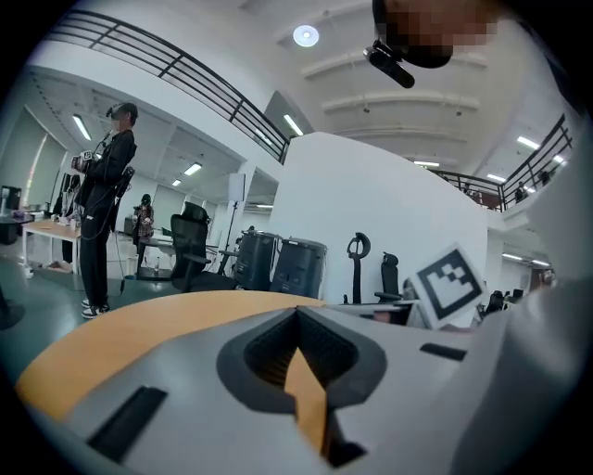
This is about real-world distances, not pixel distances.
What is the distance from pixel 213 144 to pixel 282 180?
1721 mm

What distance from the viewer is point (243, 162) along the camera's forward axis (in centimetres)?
256.3

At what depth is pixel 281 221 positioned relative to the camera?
3.051 metres

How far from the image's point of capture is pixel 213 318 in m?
0.302

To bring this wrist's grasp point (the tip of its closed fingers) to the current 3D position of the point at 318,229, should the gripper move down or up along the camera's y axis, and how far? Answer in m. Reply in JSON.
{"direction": "up", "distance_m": 0.215}

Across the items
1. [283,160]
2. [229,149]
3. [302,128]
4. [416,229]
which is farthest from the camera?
[302,128]

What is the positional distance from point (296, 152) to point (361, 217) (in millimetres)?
2365

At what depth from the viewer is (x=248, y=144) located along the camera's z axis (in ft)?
7.872

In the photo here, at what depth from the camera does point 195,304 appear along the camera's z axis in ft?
1.085

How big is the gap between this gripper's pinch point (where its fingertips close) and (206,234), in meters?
1.701

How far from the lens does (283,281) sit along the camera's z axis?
181.8 centimetres

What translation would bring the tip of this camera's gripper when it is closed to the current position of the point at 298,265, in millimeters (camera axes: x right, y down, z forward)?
(22, 296, 1647)

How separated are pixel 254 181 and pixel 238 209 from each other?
2061mm

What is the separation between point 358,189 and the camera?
7.459 feet

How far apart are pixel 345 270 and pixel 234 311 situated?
2075 millimetres

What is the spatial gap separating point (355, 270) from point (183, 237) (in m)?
1.483

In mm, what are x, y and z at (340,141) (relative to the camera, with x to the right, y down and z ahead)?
(953, -2099, 2605)

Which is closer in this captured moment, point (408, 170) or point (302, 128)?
point (408, 170)

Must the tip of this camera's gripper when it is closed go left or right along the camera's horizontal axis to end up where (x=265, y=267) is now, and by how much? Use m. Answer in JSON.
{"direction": "left", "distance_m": 0.516}

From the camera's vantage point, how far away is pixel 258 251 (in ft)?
6.996

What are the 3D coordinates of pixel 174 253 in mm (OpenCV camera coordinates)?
(-1957, 247, 1831)

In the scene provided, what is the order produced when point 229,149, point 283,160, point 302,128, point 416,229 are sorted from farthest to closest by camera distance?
point 302,128 → point 283,160 → point 229,149 → point 416,229

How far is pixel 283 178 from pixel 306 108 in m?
3.163

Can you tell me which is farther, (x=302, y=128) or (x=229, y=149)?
(x=302, y=128)

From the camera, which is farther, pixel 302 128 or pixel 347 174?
pixel 302 128

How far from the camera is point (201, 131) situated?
5.375 ft

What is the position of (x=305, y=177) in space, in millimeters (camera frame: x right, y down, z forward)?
(194, -1330, 2916)
